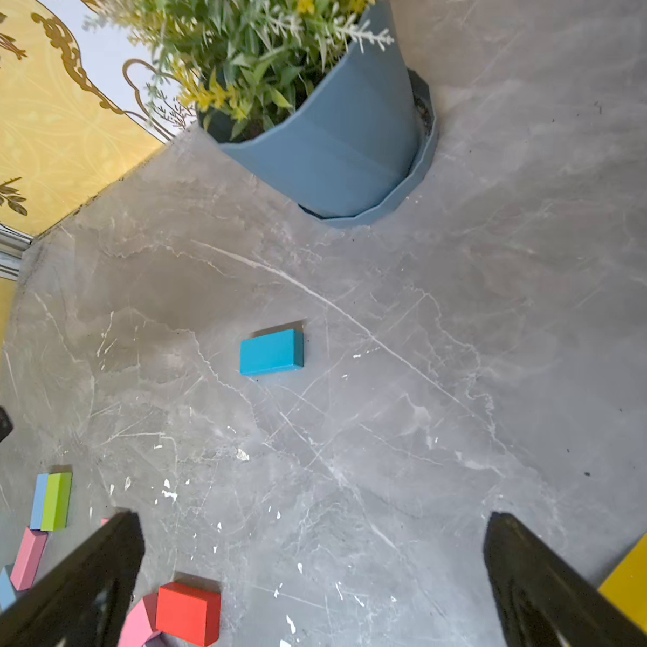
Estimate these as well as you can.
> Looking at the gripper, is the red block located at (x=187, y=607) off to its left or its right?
Horizontally, the red block located at (x=187, y=607) is offset from the gripper to the left.
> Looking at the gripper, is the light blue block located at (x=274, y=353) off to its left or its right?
Horizontally, the light blue block located at (x=274, y=353) is offset from the gripper to the left.
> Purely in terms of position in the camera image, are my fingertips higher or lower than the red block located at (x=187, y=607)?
In the camera image, the fingertips appear higher than the red block located at (x=187, y=607).
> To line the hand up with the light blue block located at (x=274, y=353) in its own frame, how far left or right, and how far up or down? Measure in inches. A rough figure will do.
To center the light blue block located at (x=274, y=353) on the tool axis, the gripper moves 1 in to the left and 3 in down.
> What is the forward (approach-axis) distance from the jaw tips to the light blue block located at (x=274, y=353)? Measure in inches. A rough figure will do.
To be level with the light blue block located at (x=274, y=353), the gripper must still advance 8 in.
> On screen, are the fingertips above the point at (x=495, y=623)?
Yes.
